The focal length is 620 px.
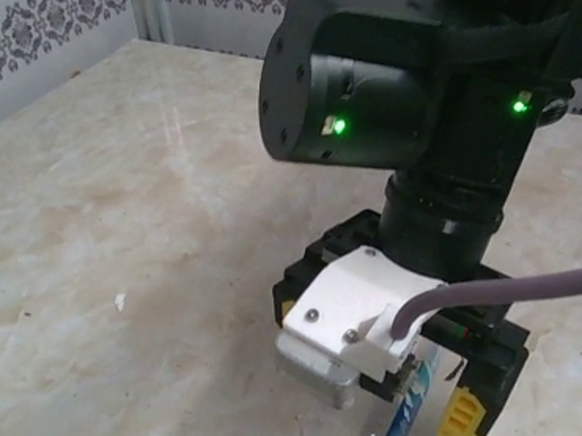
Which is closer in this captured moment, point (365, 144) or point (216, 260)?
point (365, 144)

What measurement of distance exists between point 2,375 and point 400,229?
31.9 cm

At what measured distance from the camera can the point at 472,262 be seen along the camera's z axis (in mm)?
299

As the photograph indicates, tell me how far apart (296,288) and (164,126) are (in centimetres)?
43.8

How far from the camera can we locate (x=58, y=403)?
0.422 metres

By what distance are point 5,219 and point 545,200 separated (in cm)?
50.8

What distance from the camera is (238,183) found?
0.622 meters

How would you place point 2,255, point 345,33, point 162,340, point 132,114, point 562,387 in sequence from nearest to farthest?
1. point 345,33
2. point 562,387
3. point 162,340
4. point 2,255
5. point 132,114

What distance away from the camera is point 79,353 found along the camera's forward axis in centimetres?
45.9

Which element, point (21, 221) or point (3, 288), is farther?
point (21, 221)

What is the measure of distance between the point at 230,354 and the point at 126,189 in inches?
9.78

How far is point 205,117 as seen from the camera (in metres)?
0.735

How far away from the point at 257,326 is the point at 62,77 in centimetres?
54.4

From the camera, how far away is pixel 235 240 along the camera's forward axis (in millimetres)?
552

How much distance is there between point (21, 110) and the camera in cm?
77.6

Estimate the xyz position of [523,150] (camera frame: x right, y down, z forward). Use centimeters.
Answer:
(10.3, -3.0, 27.2)

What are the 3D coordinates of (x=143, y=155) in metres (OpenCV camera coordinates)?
(-0.156, -0.066, 0.677)

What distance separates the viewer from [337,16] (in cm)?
22.2

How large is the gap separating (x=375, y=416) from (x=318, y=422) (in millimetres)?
38

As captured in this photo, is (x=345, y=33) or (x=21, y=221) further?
(x=21, y=221)

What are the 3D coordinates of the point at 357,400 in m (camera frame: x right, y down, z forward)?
(0.044, 0.120, 0.396)

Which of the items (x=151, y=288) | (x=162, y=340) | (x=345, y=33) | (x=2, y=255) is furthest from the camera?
(x=2, y=255)

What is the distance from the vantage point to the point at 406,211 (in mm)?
292
